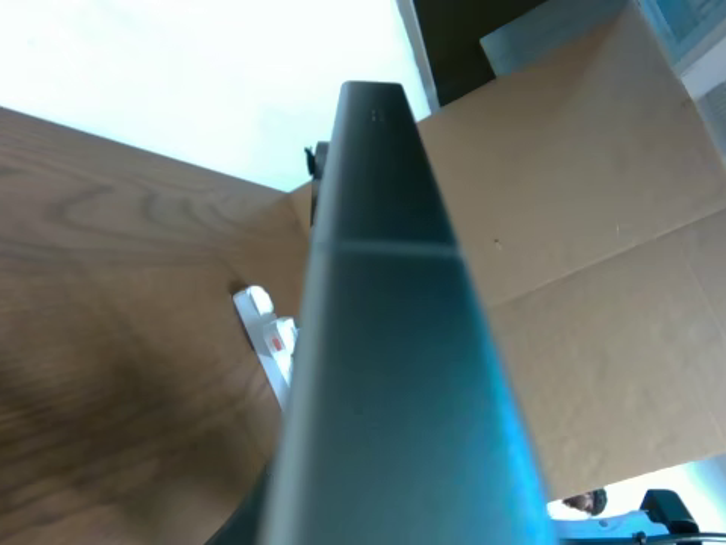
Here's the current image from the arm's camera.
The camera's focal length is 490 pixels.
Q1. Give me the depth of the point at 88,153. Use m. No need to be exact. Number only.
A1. 0.51

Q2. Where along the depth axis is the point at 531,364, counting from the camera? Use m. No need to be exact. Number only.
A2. 0.99

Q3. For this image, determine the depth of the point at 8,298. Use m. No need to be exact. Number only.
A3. 0.35

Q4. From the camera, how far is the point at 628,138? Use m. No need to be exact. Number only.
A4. 0.90

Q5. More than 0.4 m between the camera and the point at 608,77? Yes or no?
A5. yes

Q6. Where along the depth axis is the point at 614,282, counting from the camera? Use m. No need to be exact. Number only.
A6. 0.93

